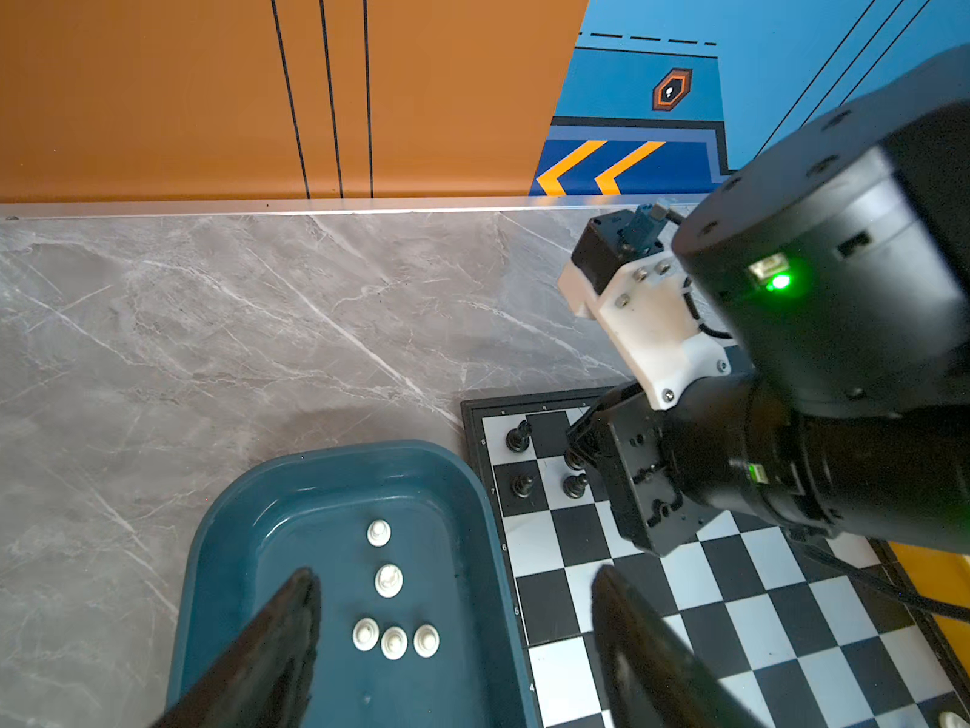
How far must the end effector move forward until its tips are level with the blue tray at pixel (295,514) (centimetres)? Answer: About 15 centimetres, forward only.
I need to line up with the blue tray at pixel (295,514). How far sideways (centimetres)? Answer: Close to 11 centimetres to the left.
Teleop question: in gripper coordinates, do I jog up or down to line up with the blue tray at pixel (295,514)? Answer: It's down in the gripper's frame.
